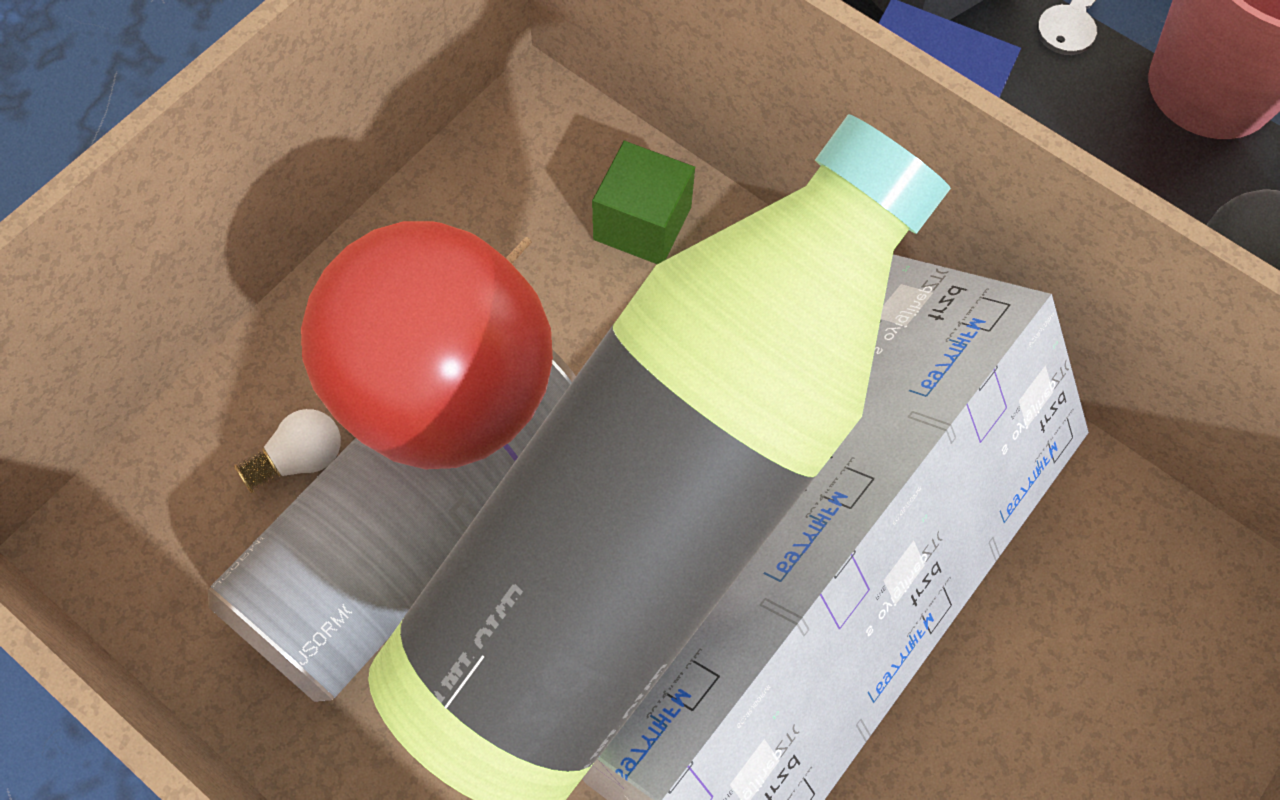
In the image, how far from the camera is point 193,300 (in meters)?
0.455

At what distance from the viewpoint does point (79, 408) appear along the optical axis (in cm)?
43.9

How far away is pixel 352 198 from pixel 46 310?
0.136 metres

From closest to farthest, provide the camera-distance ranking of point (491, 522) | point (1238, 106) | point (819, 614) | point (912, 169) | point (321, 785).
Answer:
point (912, 169) < point (491, 522) < point (819, 614) < point (321, 785) < point (1238, 106)

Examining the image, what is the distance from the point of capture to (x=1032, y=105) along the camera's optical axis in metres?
0.534

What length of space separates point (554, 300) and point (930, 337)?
15.6 cm

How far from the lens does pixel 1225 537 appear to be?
0.458m

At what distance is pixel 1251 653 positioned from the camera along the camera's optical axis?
441 mm

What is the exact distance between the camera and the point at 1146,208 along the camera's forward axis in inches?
14.80

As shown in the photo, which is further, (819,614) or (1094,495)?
(1094,495)

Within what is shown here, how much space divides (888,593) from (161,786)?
20.2 cm

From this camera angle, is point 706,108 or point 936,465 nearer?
point 936,465

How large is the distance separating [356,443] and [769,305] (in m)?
0.183

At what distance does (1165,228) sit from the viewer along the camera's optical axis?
37.5 centimetres

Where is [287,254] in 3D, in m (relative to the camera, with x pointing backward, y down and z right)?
(-0.487, -0.055, -0.133)

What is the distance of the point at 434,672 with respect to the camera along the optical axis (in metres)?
0.310

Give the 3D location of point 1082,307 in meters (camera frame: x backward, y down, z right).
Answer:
(-0.428, -0.031, 0.148)
